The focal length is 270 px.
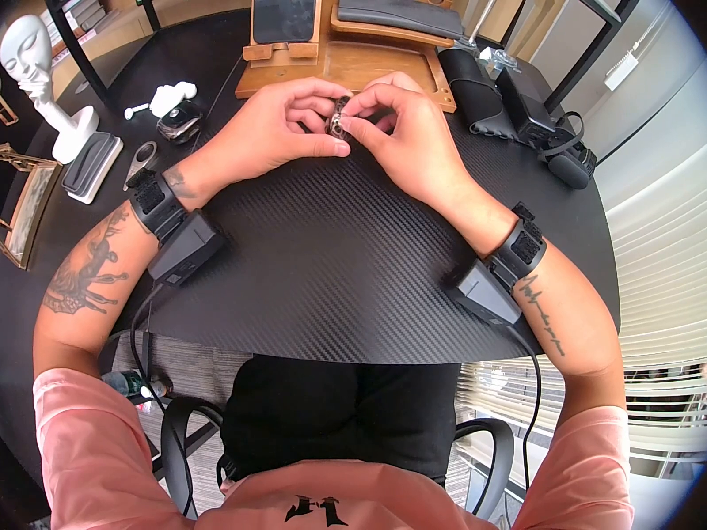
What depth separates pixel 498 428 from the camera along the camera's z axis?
0.364 meters

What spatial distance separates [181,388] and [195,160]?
39.72 inches

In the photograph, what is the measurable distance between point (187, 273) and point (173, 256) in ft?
0.077

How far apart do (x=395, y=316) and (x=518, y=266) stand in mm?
119

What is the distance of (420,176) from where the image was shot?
0.200 meters

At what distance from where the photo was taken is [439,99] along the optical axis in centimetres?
28.6

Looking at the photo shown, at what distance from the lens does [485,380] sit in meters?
0.937

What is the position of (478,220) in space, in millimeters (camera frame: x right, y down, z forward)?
(100, -35, 199)

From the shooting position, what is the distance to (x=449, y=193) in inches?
7.84

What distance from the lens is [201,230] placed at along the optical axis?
18.4cm

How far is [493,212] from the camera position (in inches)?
7.64

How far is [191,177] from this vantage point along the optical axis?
18.6cm

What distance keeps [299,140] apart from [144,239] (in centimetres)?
15.7

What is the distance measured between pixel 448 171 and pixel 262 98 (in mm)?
164

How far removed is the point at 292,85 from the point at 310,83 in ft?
0.059

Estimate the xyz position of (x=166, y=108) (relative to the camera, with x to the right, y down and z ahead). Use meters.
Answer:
(-0.238, -0.200, 0.244)

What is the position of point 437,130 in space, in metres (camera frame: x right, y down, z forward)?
(0.066, -0.105, 0.187)

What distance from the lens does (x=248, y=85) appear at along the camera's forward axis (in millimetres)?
261
